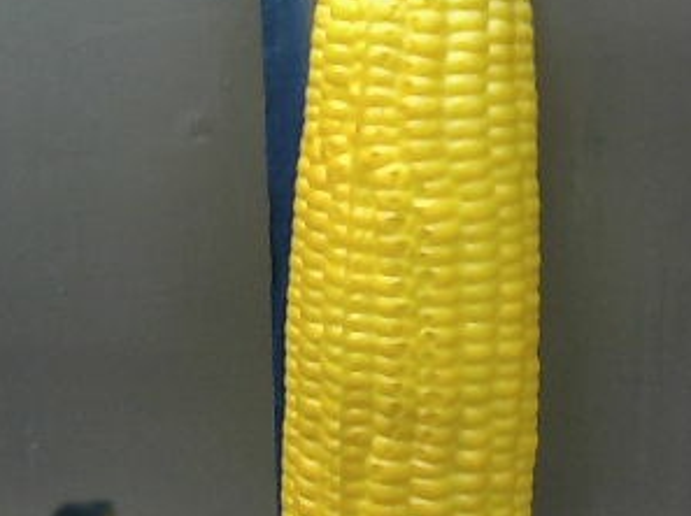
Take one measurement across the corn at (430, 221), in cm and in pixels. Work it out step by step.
Physical size ≈ 4.6 cm
Edges: (294, 217), (539, 225)
Size in pixels = √((539 - 294)² + (225 - 217)²) = 245 px
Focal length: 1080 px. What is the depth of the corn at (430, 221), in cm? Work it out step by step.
Distance from the camera = focal length × physical size / size in pixels = 1080 × 4.6 / 245 = 20.3 cm
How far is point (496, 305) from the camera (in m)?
0.197
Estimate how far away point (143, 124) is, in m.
0.239
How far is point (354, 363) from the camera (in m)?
0.199
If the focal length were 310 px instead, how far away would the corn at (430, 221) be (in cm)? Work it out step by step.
Distance from the camera = focal length × physical size / size in pixels = 310 × 4.6 / 245 = 5.8 cm
